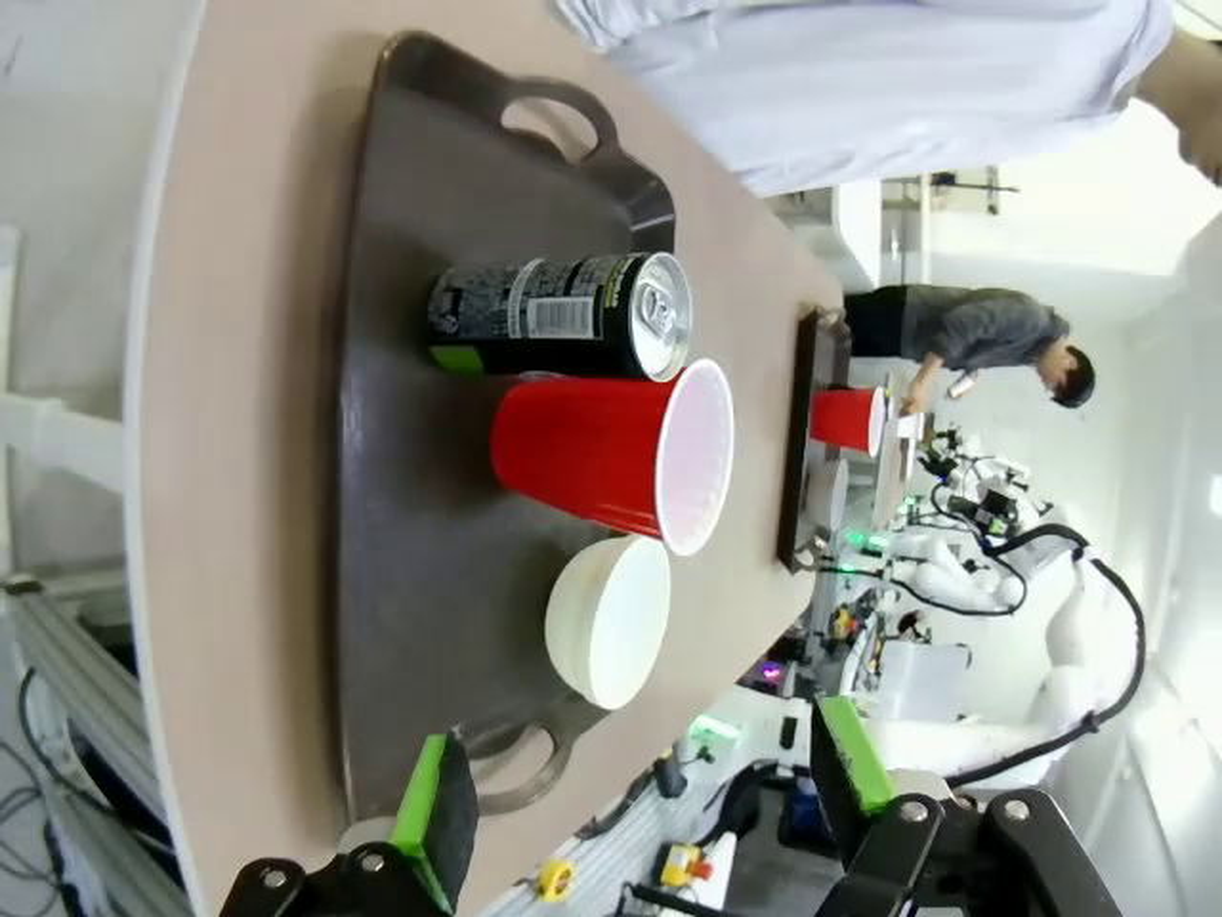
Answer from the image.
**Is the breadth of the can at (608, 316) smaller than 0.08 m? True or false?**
True.

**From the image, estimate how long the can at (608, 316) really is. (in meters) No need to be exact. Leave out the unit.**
0.12

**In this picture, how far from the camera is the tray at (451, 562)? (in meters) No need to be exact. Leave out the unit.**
0.34

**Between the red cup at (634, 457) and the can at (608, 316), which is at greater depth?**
red cup

